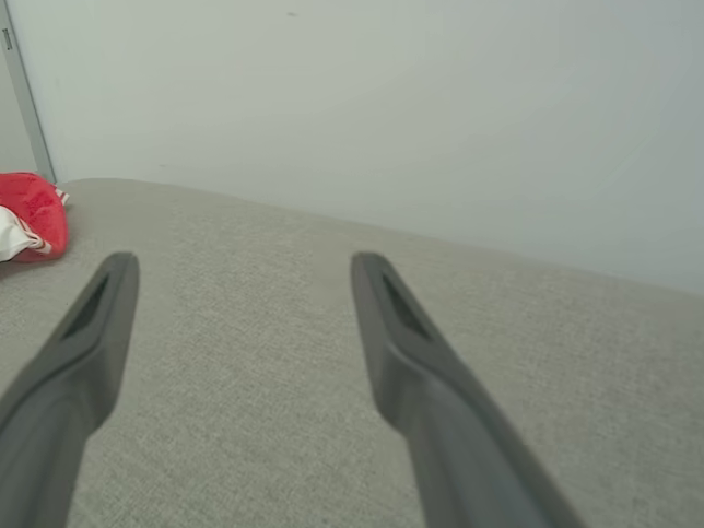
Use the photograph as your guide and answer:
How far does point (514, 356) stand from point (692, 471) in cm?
8.8

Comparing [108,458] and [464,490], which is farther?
[108,458]

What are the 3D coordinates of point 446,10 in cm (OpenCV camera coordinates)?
(9.2, -25.1, 54.2)

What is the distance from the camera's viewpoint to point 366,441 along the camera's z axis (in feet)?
0.826

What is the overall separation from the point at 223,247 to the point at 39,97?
2.446ft

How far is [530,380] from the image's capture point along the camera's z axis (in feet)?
0.960

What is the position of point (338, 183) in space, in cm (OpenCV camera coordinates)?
(-1.8, -10.4, 69.1)

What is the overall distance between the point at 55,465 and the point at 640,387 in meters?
0.290

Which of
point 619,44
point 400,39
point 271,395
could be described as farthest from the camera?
point 400,39

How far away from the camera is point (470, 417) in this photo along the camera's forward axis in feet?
0.248

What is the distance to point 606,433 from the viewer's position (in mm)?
265

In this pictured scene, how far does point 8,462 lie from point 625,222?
0.590 metres

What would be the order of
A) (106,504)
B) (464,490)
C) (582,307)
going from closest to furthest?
(464,490) → (106,504) → (582,307)

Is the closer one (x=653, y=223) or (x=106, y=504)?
(x=106, y=504)

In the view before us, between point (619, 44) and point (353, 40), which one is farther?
point (353, 40)

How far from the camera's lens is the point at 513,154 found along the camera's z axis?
580 millimetres

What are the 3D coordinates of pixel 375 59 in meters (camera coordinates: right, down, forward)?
(0.025, -0.226, 0.595)

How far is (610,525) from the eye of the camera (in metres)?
0.224

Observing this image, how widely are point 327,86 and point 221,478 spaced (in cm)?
50.7

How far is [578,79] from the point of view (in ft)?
1.720

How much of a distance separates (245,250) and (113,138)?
1.928 feet

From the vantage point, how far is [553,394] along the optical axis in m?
0.285

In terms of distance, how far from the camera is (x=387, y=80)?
0.601 metres
